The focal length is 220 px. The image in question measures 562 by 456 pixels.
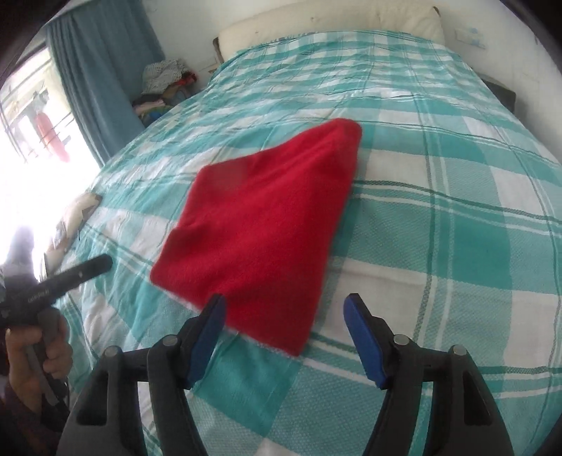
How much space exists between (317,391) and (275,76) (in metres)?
1.129

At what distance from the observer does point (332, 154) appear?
0.219 meters

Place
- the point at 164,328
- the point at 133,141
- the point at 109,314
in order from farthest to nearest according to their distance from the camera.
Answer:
the point at 133,141, the point at 109,314, the point at 164,328

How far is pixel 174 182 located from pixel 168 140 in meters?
0.390

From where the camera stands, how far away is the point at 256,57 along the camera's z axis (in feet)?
3.380

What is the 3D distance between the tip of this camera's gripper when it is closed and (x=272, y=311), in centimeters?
3.8

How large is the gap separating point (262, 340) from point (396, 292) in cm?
11.4

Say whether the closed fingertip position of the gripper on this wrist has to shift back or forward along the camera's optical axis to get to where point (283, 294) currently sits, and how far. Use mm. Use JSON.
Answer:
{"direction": "forward", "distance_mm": 35}

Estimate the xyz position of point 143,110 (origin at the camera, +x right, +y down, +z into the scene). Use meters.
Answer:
(-1.322, -1.241, 1.441)

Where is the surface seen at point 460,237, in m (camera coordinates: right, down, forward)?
(0.169, -0.004, 0.157)

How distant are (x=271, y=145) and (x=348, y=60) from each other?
0.879 metres

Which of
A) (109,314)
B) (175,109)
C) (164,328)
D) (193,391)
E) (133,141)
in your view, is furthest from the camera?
(175,109)

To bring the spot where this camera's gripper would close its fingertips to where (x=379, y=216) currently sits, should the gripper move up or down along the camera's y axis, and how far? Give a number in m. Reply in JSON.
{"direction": "up", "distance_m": 0.061}

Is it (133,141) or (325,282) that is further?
(133,141)

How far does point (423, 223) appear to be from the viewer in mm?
179

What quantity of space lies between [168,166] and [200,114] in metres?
0.447

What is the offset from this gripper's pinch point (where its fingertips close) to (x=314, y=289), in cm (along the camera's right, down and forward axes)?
(2.3, 0.1, 3.8)

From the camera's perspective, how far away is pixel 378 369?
0.064m

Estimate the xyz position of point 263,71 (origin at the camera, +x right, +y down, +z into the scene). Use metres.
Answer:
(-0.116, -0.969, 0.950)

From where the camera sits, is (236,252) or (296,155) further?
(296,155)

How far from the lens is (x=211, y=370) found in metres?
0.156

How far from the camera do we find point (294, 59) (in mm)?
901

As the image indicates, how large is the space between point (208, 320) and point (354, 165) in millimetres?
215

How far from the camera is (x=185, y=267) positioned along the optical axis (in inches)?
8.11

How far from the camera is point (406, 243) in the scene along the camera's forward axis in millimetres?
174

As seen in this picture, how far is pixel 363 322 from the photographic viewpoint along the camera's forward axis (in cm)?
8.7

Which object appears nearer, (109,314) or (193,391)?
(193,391)
